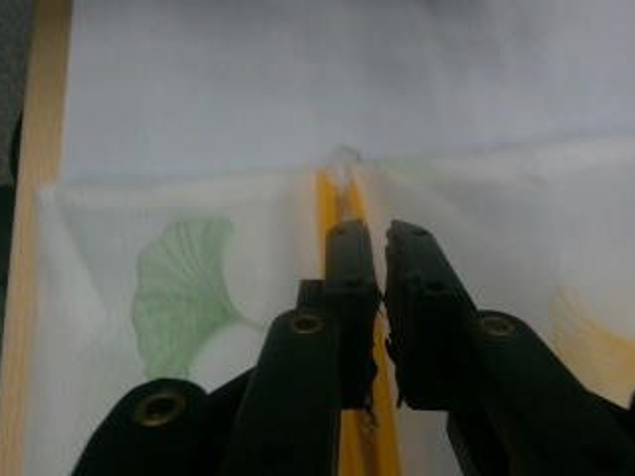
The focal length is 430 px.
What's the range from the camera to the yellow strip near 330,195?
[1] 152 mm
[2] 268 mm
1

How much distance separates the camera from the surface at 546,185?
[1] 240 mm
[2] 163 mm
2

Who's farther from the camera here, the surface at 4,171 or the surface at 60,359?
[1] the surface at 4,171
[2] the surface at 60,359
1

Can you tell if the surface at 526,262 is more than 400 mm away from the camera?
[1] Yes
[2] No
2

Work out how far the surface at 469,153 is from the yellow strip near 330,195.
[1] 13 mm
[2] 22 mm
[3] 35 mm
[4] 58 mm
4

